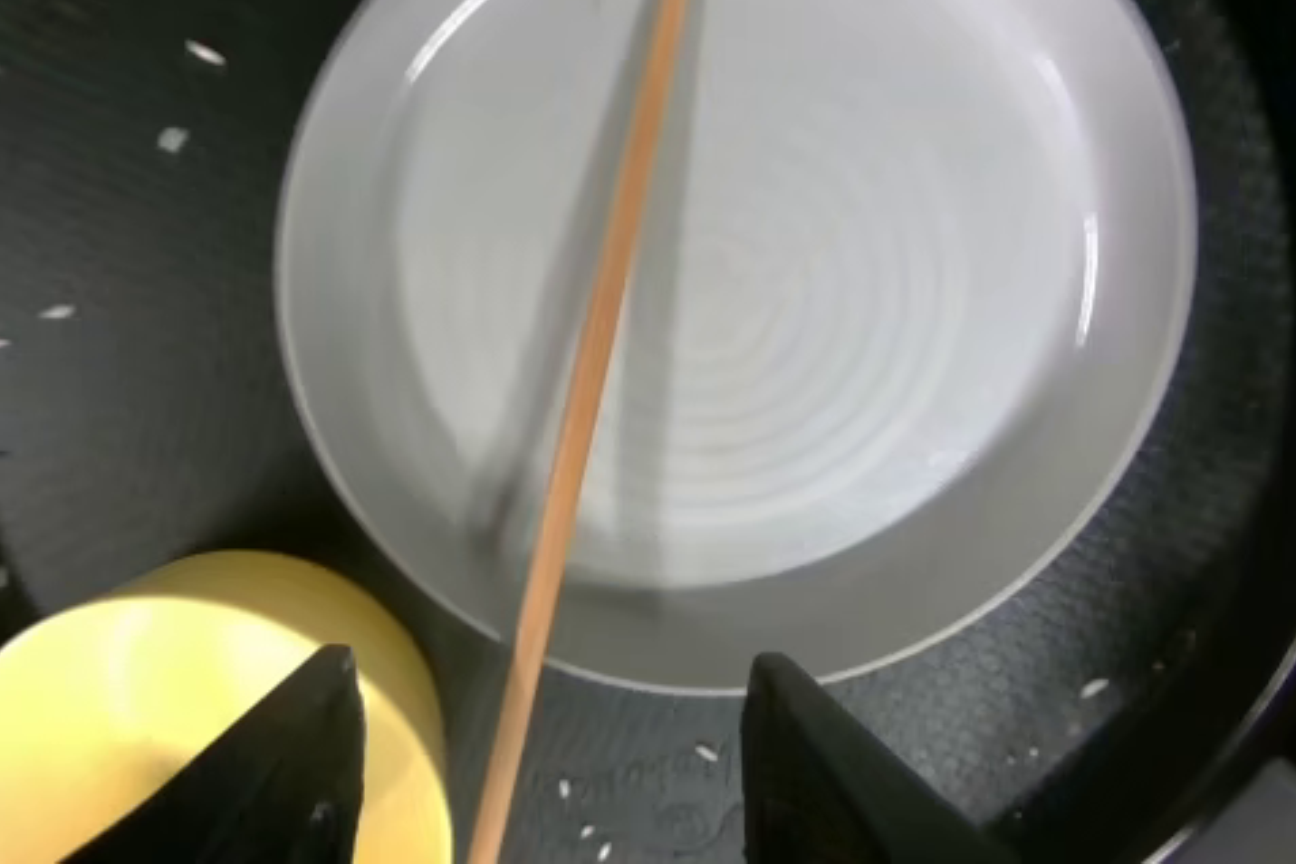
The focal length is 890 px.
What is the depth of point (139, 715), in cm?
24.7
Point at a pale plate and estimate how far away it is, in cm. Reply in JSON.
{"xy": [914, 270], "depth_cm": 19.6}
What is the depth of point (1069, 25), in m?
0.168
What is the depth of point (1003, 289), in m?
0.194
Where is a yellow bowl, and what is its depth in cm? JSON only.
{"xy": [123, 683], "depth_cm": 24.3}
